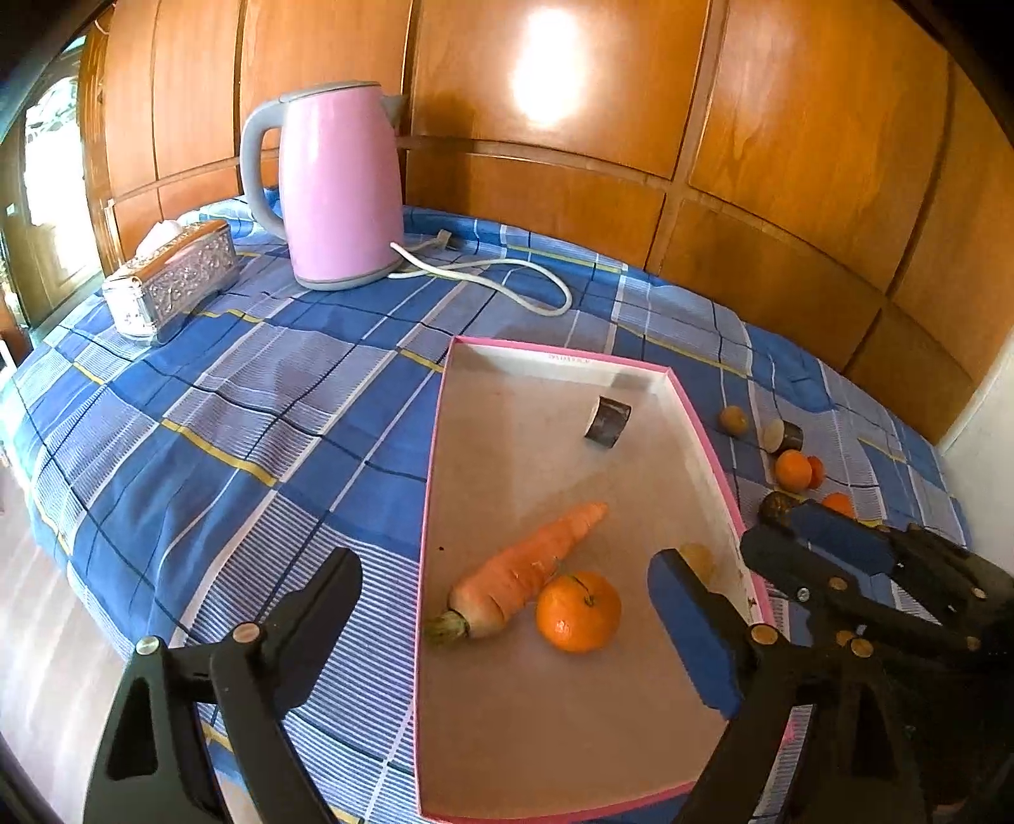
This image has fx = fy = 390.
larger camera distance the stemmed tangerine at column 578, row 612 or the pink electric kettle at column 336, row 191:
The pink electric kettle
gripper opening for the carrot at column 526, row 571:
2.6 cm
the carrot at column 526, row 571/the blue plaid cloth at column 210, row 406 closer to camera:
The carrot
